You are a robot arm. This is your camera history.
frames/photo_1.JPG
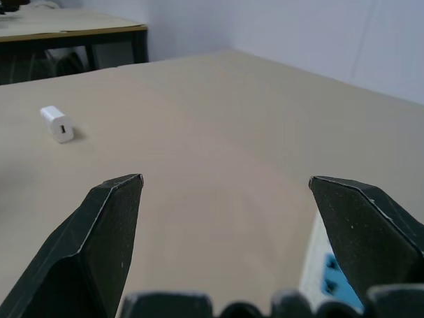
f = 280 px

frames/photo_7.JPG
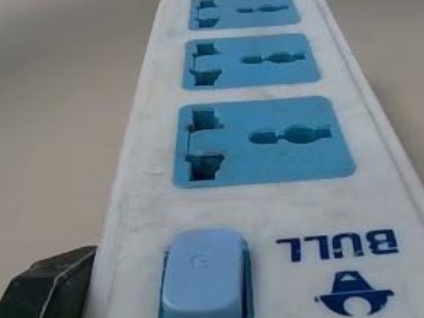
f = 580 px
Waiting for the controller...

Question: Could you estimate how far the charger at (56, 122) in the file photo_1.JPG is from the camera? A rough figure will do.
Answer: 355 mm.

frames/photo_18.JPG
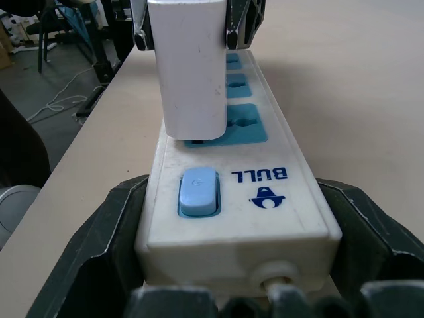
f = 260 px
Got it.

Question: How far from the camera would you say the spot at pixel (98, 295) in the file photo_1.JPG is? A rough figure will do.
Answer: 62 mm.

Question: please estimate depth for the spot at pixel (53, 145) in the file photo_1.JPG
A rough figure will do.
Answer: 371 mm.

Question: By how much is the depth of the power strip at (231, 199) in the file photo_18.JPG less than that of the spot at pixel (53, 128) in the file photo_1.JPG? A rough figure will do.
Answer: 285 mm.

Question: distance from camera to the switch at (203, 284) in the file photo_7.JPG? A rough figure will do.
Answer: 73 mm.

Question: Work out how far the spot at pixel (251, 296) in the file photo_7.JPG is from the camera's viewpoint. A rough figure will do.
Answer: 74 mm.

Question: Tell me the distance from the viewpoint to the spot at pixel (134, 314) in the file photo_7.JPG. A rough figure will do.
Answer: 73 mm.

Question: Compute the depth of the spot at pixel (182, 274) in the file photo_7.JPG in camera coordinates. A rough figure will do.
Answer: 75 mm.

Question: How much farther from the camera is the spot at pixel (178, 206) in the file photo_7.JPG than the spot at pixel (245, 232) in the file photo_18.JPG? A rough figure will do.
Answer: 26 mm.

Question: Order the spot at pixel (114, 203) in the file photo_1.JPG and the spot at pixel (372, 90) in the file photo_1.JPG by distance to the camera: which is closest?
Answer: The spot at pixel (114, 203) in the file photo_1.JPG.

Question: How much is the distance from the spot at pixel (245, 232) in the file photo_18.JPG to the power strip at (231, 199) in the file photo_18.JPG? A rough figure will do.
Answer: 11 mm.

